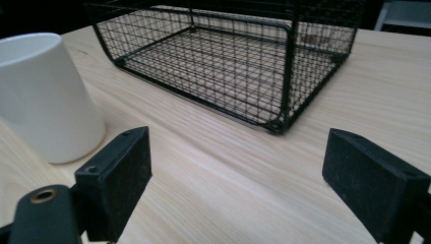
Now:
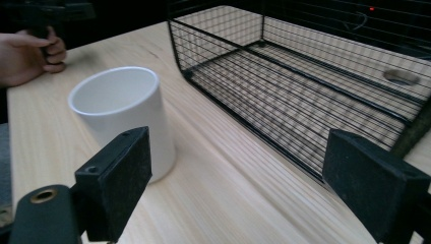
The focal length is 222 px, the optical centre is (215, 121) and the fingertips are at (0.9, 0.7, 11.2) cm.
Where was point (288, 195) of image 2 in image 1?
[221, 142]
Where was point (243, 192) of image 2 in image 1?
[177, 148]
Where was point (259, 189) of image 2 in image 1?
[193, 143]
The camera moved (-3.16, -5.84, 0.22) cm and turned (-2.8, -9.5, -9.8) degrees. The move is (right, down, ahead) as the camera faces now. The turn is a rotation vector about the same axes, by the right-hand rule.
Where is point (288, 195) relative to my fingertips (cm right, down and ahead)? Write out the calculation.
In image 1: (221, 142)
Lens distortion: small
Corrected for the turn = (221, 142) rotated by (2.8, 9.5, 9.8) degrees = (255, 135)
Disparity in y = 135 - 195 = -60 px
Pixels from centre = 135 - 121 = 14 px
Depth = (focal length × move down - pixels from centre × move ahead) / disparity = (222 × (-5.84) - 14 × 0.22) / (-60) = (-1296.48 - 3.08) / (-60) = -1299.56 / (-60) = 21.7 cm
Right of the camera = (x - centre x) × depth / focal length = (288 - 215) × 21.7 / 222 = 7.1 cm
Down from the camera = (y - centre y) × depth / focal length = (195 - 121) × 21.7 / 222 = 7.2 cm
Offset = (right, down, depth) - fingertips = (7.1, 7.2, 21.7) - (0.9, 0.7, 11.2) = (6.2, 6.5, 10.5) cm
Would the fingertips close on that exact spot? no
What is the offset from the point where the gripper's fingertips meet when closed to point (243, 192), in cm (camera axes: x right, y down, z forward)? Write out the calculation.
In image 1: (177, 148)
Lens distortion: small
Corrected for the turn = (177, 148) rotated by (2.8, 9.5, 9.8) degrees = (211, 133)
Disparity in y = 133 - 192 = -59 px
Pixels from centre = 133 - 121 = 12 px
Depth = (focal length × move down - pixels from centre × move ahead) / disparity = (222 × (-5.84) - 12 × 0.22) / (-59) = (-1296.48 - 2.64) / (-59) = -1299.12 / (-59) = 22.0 cm
Right of the camera = (x - centre x) × depth / focal length = (243 - 215) × 22.0 / 222 = 2.8 cm
Down from the camera = (y - centre y) × depth / focal length = (192 - 121) × 22.0 / 222 = 7.0 cm
Offset = (right, down, depth) - fingertips = (2.8, 7.0, 22.0) - (0.9, 0.7, 11.2) = (1.9, 6.3, 10.8) cm
Would the fingertips close on that exact spot? no
